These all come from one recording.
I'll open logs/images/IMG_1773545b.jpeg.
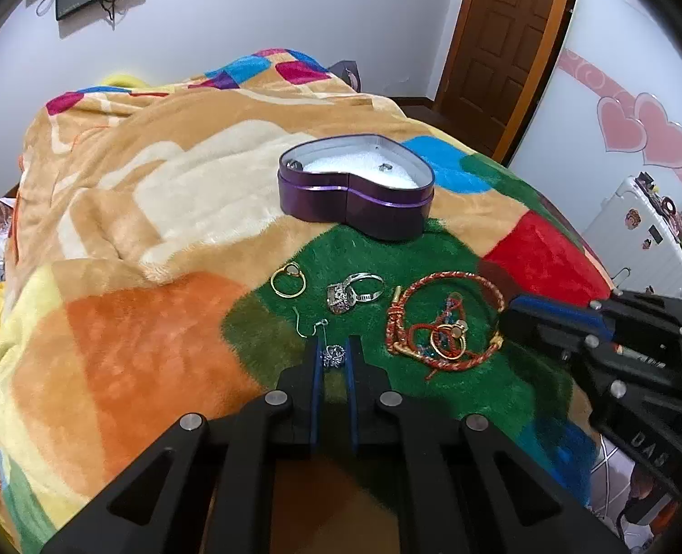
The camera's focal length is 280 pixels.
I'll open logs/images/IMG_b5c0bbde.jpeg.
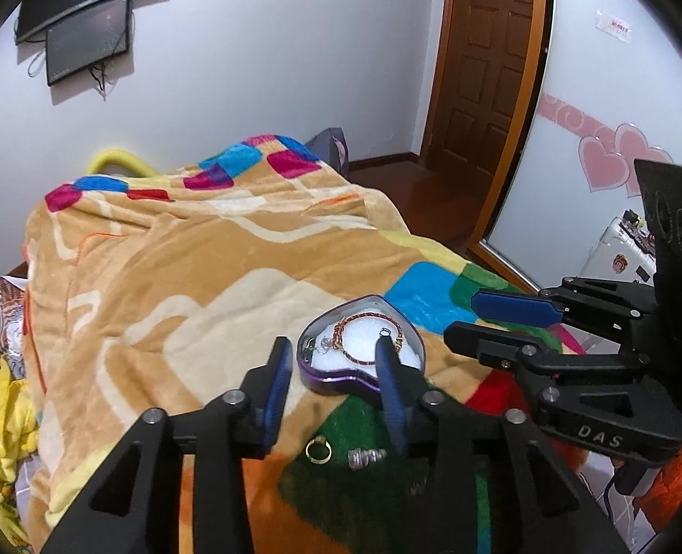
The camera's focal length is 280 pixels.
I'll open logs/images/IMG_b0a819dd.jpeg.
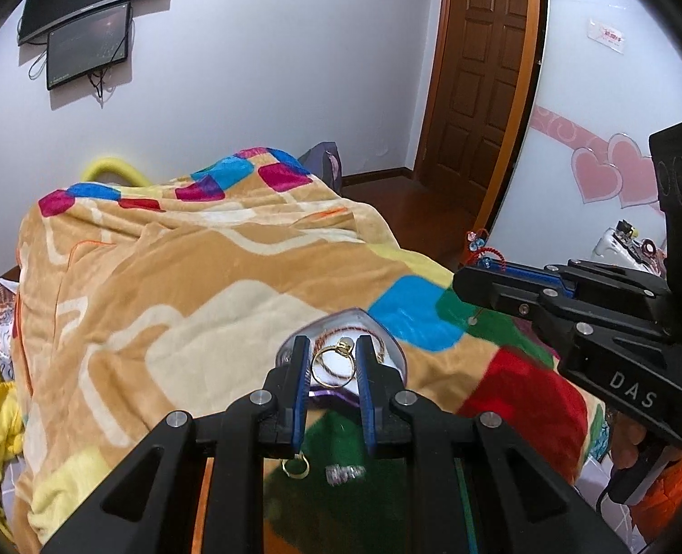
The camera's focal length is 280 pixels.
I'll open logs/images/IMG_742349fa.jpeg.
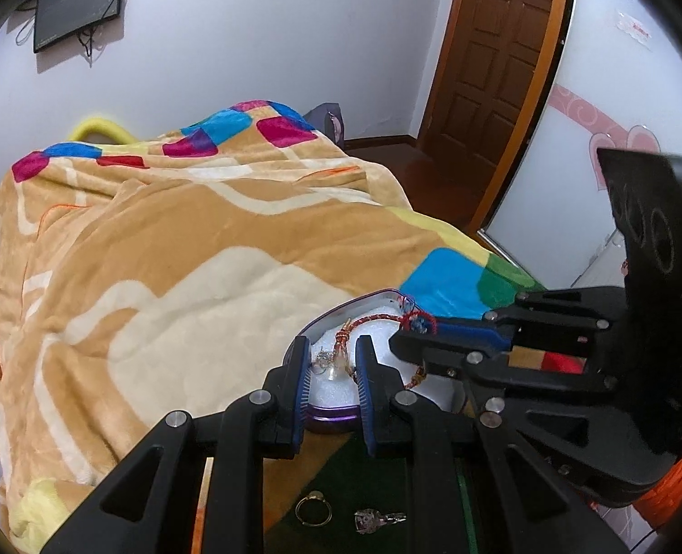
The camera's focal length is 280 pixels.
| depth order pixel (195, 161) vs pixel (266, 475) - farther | pixel (195, 161) |
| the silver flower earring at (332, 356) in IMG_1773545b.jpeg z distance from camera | 121 mm |
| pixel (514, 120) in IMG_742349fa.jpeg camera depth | 1241 mm |
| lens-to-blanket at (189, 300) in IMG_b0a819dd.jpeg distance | 260 mm |
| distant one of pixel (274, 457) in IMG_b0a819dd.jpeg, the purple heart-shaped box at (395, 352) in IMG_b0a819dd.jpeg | the purple heart-shaped box at (395, 352) in IMG_b0a819dd.jpeg |
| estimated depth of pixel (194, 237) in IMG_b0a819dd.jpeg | 317 mm |
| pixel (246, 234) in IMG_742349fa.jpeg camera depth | 228 mm |
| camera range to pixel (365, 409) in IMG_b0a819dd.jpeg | 81 mm |
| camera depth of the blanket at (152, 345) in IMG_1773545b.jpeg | 94 mm |
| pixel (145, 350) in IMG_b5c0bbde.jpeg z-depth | 214 mm |
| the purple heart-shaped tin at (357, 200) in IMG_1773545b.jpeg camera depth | 155 mm |
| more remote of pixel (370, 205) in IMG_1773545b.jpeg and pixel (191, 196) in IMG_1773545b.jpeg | pixel (191, 196) in IMG_1773545b.jpeg |
